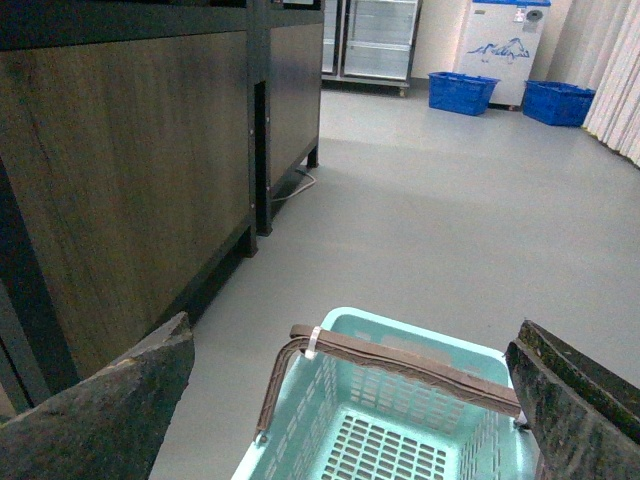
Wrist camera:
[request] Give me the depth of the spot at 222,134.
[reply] 81.9 cm.
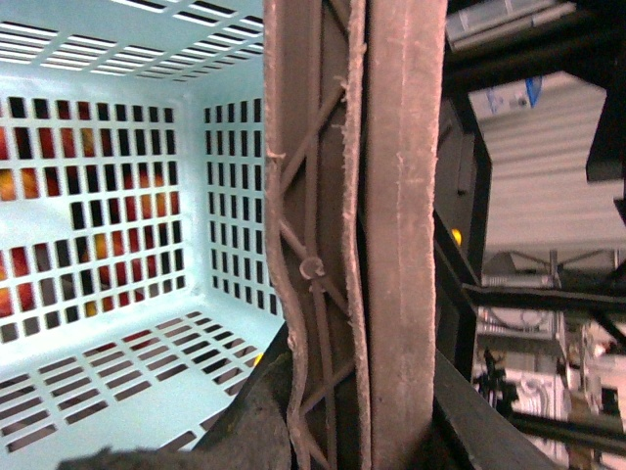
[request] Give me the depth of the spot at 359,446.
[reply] 7.3 cm.
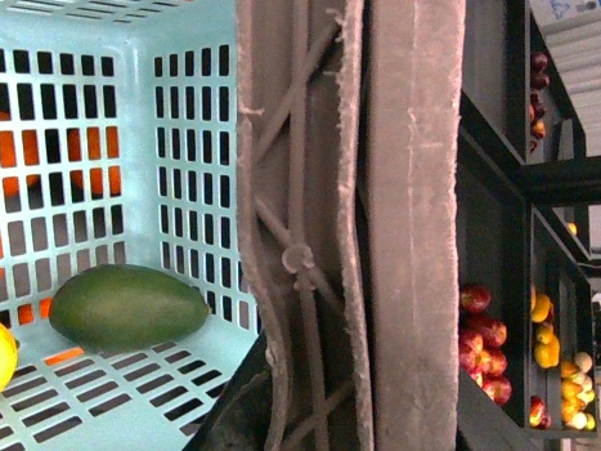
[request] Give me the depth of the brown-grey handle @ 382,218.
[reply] 7.0 cm.
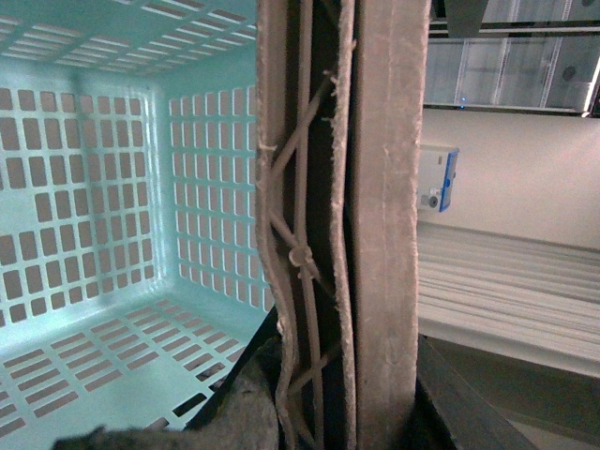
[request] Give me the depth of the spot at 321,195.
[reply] 7.9 cm.
